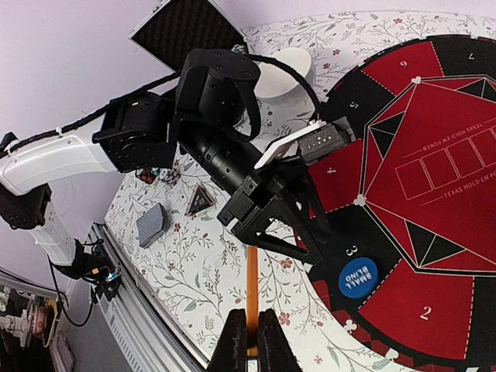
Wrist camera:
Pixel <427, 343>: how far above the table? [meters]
0.000 metres
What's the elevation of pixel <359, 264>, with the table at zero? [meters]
0.017 metres
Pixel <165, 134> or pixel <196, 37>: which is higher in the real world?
Pixel <165, 134>
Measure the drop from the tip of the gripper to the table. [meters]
0.223 metres
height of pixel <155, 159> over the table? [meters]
0.189 metres
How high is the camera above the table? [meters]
0.312 metres
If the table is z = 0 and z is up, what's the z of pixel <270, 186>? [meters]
0.127 metres
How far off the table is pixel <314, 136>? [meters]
0.136 metres
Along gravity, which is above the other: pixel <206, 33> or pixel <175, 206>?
Pixel <206, 33>
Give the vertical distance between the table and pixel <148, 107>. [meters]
0.219 metres
